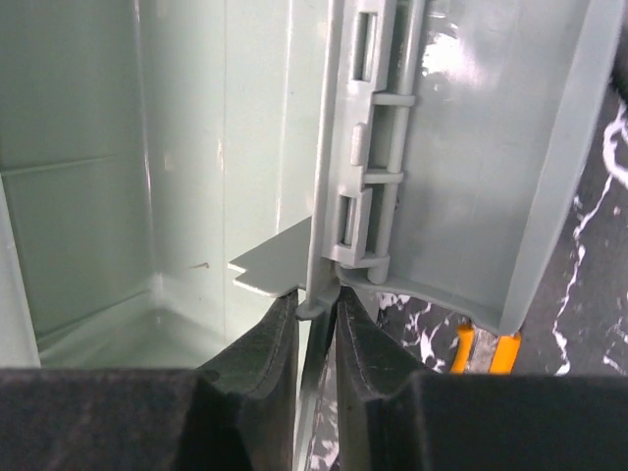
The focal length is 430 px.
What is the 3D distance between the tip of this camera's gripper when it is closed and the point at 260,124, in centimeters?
12.8

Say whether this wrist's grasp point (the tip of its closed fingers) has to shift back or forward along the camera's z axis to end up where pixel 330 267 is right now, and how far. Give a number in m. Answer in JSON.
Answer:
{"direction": "back", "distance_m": 0.022}

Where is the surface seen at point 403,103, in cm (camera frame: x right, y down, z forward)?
(2.3, -3.4, 10.9)

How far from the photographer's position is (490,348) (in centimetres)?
21.4

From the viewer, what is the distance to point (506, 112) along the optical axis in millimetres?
103

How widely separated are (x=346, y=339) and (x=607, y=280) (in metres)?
0.146

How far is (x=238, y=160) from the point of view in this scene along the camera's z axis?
25.8 cm

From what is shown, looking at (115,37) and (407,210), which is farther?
(115,37)

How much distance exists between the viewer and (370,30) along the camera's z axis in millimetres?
102

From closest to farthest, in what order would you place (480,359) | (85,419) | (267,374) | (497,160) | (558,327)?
(85,419), (267,374), (497,160), (558,327), (480,359)

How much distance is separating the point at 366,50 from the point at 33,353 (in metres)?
0.203

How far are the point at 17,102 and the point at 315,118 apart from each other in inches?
6.06

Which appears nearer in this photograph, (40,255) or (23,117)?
(23,117)

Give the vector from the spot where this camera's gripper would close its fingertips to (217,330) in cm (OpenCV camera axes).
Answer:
(-6.6, 5.0, 16.2)

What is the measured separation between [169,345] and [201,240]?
0.093 metres

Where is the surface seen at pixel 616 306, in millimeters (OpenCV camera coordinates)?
(132, 31, 180)

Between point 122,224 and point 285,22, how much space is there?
17.0 cm

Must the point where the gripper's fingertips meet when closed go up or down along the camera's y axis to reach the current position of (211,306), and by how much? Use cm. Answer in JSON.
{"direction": "down", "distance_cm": 3.2}

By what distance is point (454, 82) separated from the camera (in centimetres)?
10.7

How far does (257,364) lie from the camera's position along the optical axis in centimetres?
7.9

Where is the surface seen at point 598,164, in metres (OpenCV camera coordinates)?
(0.115, -0.029, 0.169)

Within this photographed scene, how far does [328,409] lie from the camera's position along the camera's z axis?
288 millimetres

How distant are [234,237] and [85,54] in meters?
0.135

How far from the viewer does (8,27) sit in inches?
8.25

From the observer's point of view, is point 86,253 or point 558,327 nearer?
point 558,327

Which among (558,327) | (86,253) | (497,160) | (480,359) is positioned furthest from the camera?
(86,253)

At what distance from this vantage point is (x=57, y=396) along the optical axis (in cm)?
3.2
